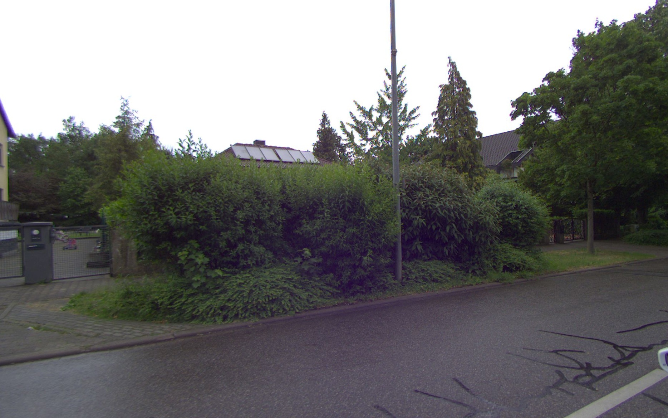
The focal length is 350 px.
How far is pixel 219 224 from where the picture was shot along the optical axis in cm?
605

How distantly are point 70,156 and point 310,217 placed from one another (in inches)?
1961

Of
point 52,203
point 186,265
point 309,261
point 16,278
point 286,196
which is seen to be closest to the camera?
point 186,265

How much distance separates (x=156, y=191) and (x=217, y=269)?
1.63 metres

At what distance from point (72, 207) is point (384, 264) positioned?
4678 centimetres

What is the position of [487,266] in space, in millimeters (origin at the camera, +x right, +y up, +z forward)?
(4208, -1518, 9608)

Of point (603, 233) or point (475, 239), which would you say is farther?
point (603, 233)

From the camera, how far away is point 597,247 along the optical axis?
16695 mm

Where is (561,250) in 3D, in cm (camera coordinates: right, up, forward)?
(971, -170, 1498)

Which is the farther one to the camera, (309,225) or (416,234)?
(416,234)

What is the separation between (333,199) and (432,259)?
10.6ft

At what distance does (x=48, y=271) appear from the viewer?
789cm

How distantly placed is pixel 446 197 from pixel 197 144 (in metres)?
5.82

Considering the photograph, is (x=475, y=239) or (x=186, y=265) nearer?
(x=186, y=265)

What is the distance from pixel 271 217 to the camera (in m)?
6.93

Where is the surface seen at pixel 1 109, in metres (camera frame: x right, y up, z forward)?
(-21.92, 6.31, 23.31)

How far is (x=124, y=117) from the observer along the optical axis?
30.1 m

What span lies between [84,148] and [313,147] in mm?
30021

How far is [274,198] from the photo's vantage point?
280 inches

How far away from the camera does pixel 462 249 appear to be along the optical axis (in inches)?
407

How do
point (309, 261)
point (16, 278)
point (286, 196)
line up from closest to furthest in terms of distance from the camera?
point (309, 261) < point (286, 196) < point (16, 278)

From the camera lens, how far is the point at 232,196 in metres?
6.25

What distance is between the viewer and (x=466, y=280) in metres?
8.33
